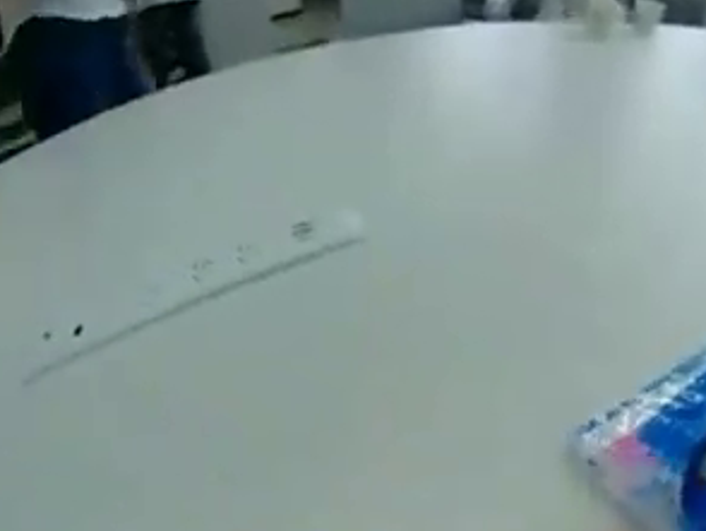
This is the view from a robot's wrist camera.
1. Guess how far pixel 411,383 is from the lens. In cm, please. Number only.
27.7
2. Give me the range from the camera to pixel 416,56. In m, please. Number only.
0.770
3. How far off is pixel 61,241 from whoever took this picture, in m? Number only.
0.472
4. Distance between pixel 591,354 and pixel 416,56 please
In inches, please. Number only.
24.9
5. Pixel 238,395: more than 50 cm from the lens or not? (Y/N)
N.
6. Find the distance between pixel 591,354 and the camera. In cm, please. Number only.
27.3
